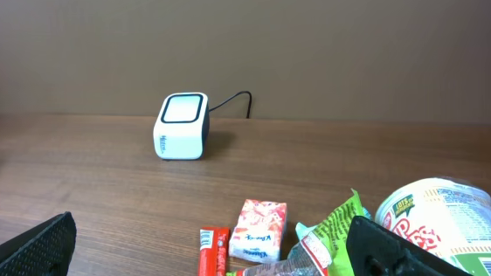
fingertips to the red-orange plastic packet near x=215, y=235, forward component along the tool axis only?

Roughly 17.2 cm.

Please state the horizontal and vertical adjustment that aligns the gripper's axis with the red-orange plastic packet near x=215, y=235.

0.4 cm to the right, 18.0 cm down.

